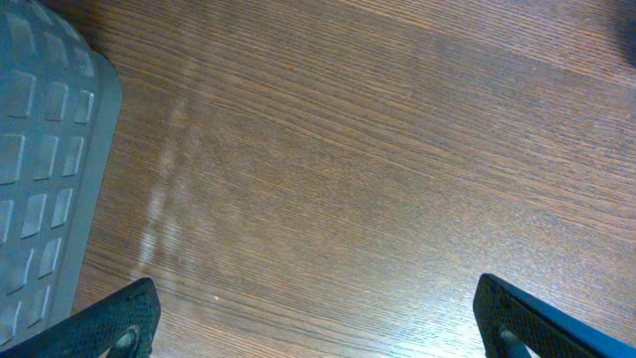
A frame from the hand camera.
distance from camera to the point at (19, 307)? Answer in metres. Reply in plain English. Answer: About 0.208 m from the camera.
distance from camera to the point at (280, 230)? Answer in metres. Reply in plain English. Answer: About 0.264 m from the camera.
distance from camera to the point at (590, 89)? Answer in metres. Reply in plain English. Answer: About 0.240 m from the camera.
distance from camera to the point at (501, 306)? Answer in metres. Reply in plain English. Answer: About 0.082 m from the camera.
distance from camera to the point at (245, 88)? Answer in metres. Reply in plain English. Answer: About 0.260 m from the camera.
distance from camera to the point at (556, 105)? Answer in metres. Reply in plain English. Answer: About 0.243 m from the camera.
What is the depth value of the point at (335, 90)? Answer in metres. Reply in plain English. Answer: About 0.255 m.
